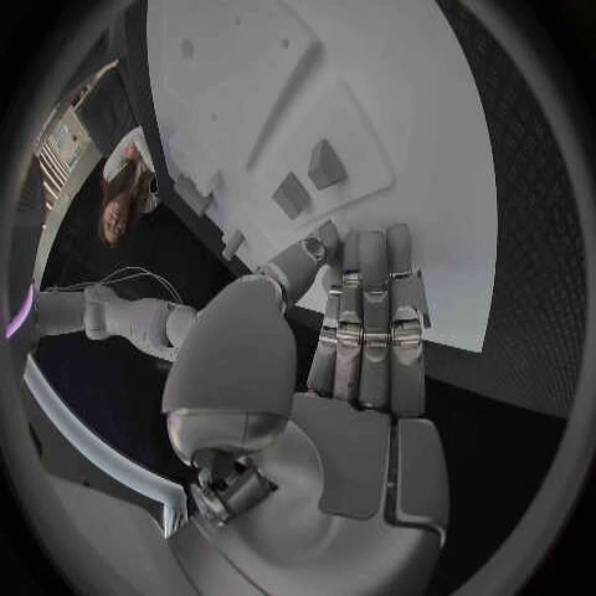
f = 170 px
Prompt: What's the camera depth reading for the point at 419,180 in millimetres?
Response: 71

Prompt: What's the distance to the point at 195,201 from the camera position in millimetres?
Response: 211

Prompt: How much farther from the viewer is the point at 448,317 than the point at 369,118 in millimetres?
Response: 57

Prompt: Distance from the point at 158,332 to the point at 369,118 in millimetres?
Response: 467

